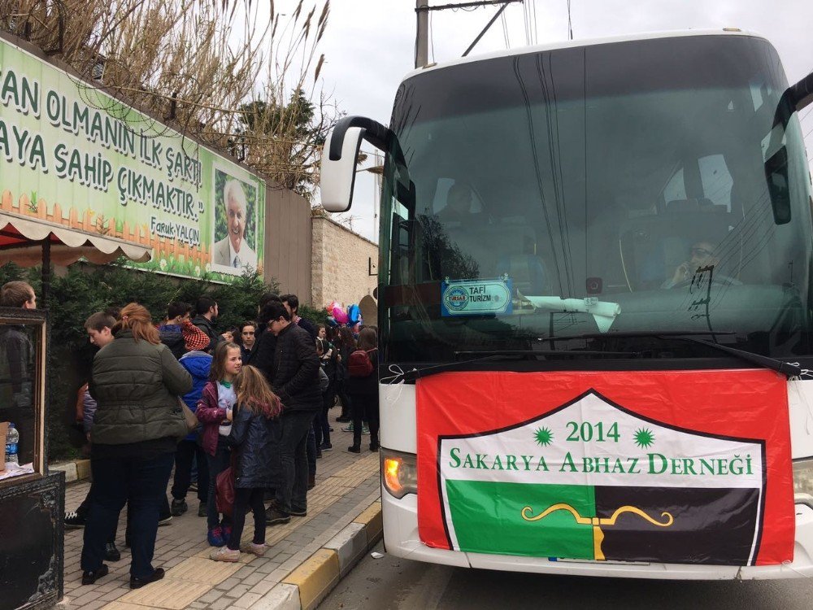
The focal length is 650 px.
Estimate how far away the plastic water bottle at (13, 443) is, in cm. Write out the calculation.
Edges: (13, 423), (11, 462)
Actual size ≈ 20.5 cm
Size in the image = √((13 - 11)² + (462 - 423)²) = 39 px
Distance from the camera = focal length · actual size / size in the image = 650 · 20.5 / 39 = 341.7 cm
